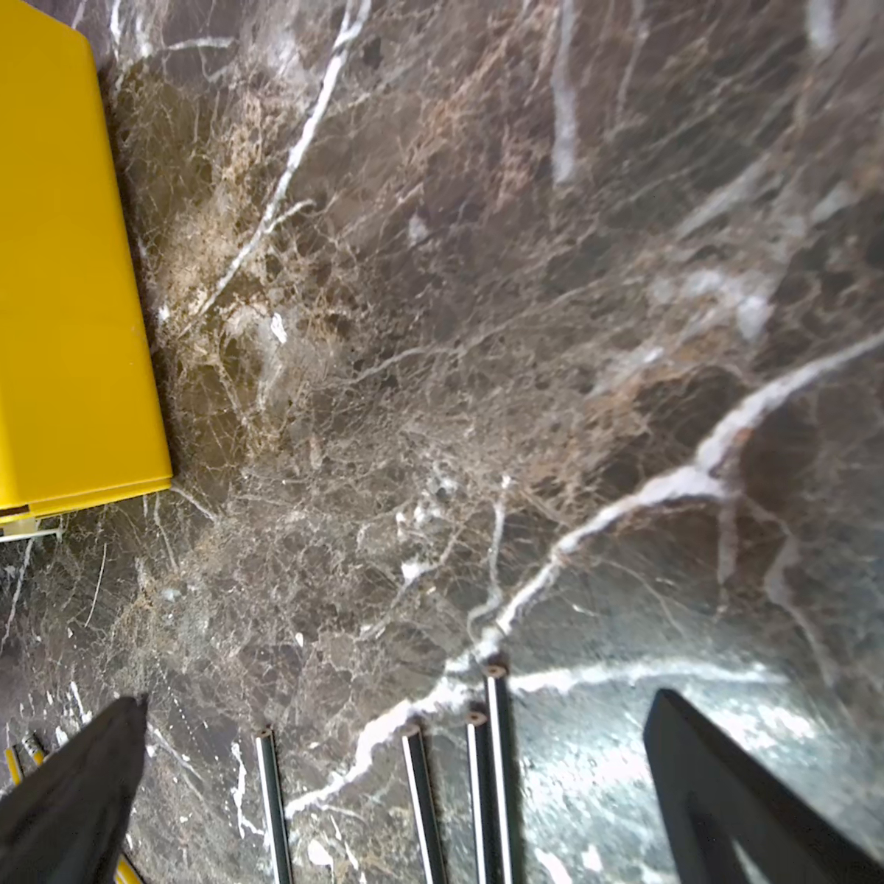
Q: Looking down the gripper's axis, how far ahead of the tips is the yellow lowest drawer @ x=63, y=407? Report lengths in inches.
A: 4.7 in
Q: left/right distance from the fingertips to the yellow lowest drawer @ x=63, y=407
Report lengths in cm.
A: left: 13.1 cm
